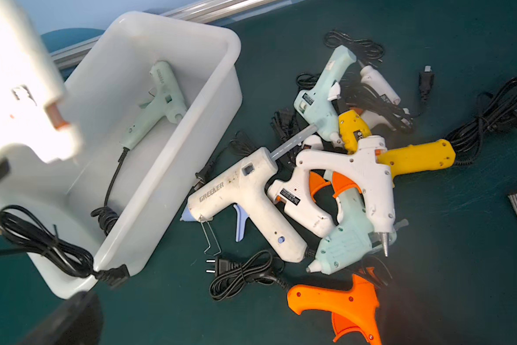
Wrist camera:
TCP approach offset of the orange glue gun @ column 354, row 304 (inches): 6.2
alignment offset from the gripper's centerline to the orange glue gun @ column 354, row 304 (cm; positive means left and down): (-13.3, 20.8)
